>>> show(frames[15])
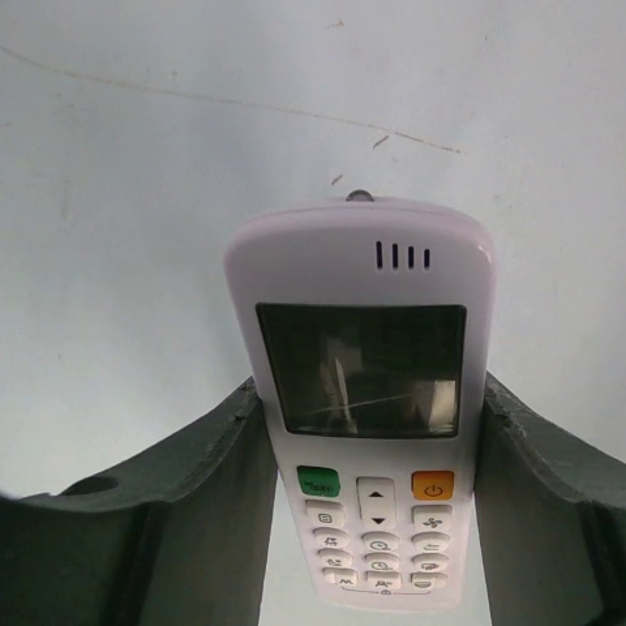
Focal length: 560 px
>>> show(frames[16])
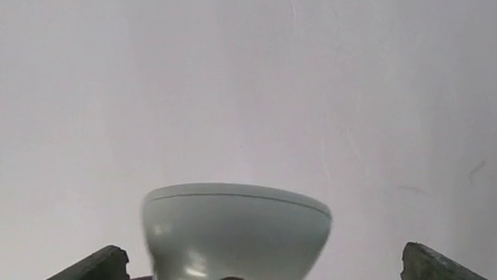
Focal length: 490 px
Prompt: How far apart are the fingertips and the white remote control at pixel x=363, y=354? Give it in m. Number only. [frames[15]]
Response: 0.045

